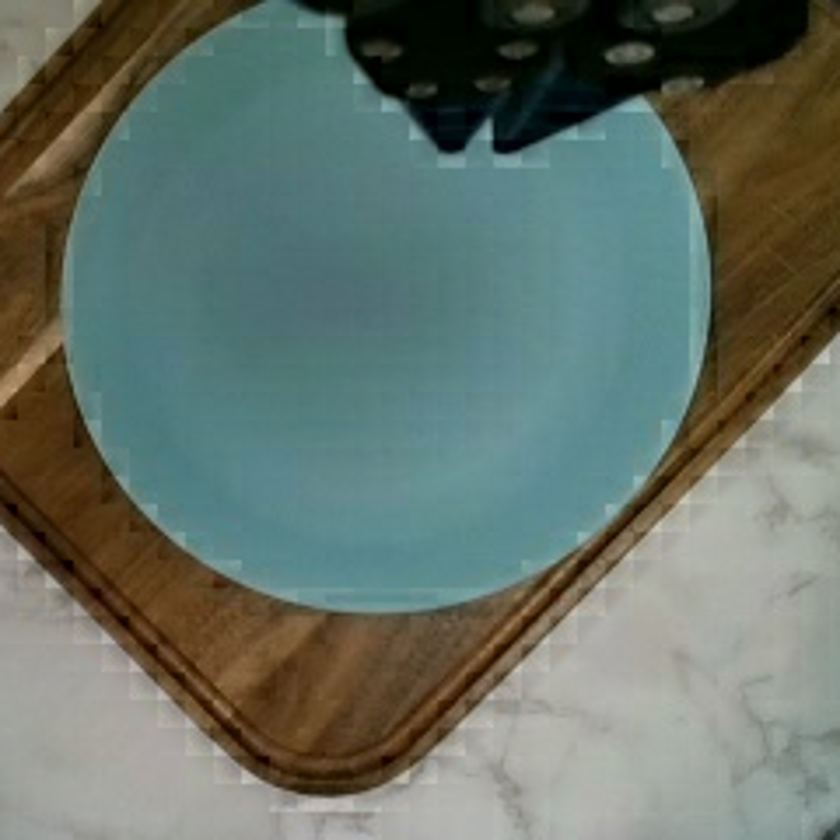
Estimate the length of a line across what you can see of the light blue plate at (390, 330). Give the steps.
Real size ≈ 25.3 cm
Opposite edges: (70, 239), (683, 413)
Size in pixels = √((683 − 70)² + (413 − 239)²) = 637 px
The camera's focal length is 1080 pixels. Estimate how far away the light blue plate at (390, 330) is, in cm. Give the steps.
Distance from the camera = focal length × real size / size in pixels = 1080 × 25.3 / 637 = 42.9 cm
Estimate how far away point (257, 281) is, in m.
0.449
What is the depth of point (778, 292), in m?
0.427
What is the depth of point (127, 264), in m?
0.451
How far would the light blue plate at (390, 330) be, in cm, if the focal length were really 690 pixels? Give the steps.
Distance from the camera = focal length × real size / size in pixels = 690 × 25.3 / 637 = 27.4 cm
